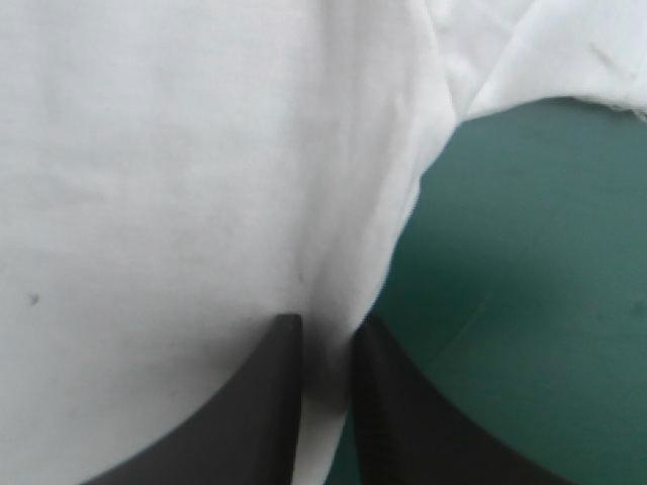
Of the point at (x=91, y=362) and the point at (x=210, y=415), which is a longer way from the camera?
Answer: From the camera's viewpoint, the farther of the point at (x=91, y=362) and the point at (x=210, y=415) is the point at (x=91, y=362).
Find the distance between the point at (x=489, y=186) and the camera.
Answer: The point at (x=489, y=186) has a depth from the camera of 109 mm.
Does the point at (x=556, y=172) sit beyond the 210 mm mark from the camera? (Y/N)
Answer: N.
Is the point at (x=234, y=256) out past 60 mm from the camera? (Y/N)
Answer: Y.
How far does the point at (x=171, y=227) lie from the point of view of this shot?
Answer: In this image, the depth of the point at (x=171, y=227) is roughly 113 mm.
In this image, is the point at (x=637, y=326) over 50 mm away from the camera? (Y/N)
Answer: Y.
